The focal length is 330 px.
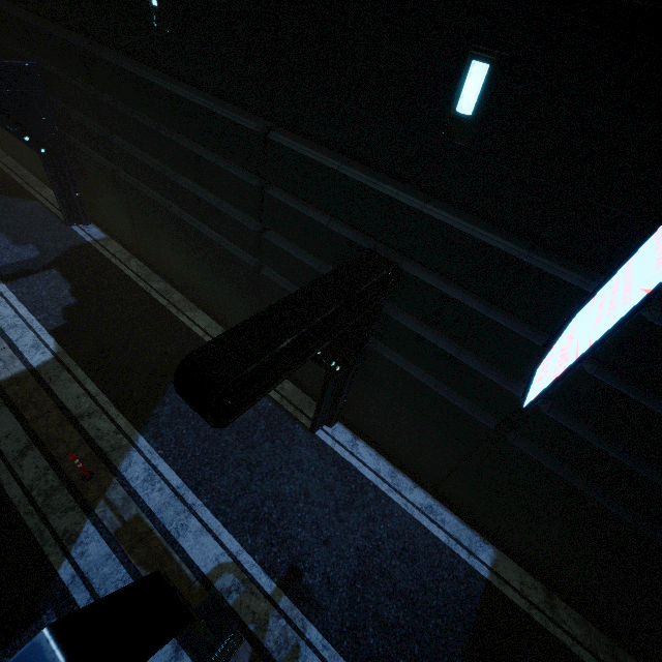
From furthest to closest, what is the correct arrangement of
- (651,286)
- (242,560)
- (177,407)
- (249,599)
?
(177,407) > (242,560) > (249,599) > (651,286)

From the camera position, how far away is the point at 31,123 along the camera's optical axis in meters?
9.91

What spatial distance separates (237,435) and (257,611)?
11.0ft

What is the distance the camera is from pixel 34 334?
29.0ft

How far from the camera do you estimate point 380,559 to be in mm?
6684

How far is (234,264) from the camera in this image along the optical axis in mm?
8156

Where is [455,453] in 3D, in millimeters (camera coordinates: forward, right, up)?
(6871, 2587, -2544)

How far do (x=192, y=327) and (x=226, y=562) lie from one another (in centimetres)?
629

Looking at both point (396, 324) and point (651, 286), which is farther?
point (396, 324)

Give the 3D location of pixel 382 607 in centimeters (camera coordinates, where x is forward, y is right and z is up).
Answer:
(614, 95, -513)

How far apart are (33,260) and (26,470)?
750 centimetres

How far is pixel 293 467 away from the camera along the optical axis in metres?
7.66

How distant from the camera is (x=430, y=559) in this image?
6.86m

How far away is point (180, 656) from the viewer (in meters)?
5.24

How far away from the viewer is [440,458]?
7242mm

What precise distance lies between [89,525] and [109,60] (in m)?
9.75

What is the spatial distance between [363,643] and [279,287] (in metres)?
6.87

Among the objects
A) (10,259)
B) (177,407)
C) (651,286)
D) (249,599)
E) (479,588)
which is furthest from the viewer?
(10,259)

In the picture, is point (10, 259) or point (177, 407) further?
point (10, 259)

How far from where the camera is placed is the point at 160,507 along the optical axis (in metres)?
6.61

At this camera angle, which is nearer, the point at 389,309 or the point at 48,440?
the point at 389,309

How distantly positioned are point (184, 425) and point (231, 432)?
110 centimetres

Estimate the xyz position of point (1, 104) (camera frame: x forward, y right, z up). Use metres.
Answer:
(9.23, -9.19, 6.31)
